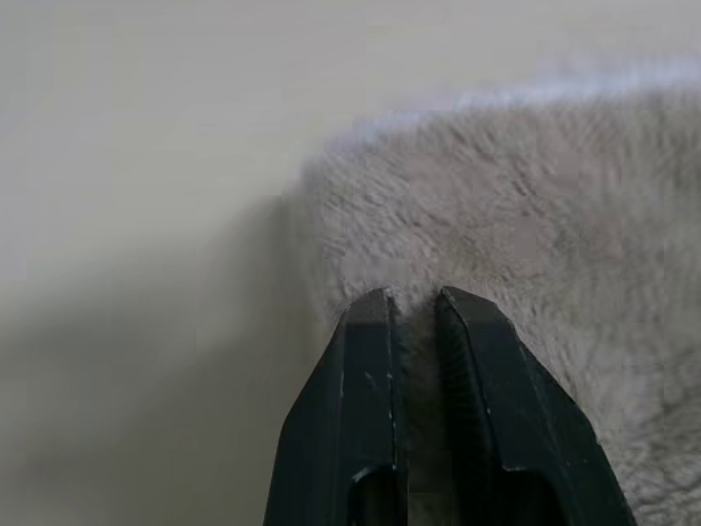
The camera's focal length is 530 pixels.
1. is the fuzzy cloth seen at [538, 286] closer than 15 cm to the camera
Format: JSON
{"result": true}
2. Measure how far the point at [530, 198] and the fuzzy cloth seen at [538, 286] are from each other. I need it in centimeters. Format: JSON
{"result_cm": 2.0}
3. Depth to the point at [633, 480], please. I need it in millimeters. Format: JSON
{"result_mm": 79}
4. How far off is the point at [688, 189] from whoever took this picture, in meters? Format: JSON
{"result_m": 0.108}
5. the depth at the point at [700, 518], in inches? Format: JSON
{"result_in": 2.9}
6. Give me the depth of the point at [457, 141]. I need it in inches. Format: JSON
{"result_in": 4.6}
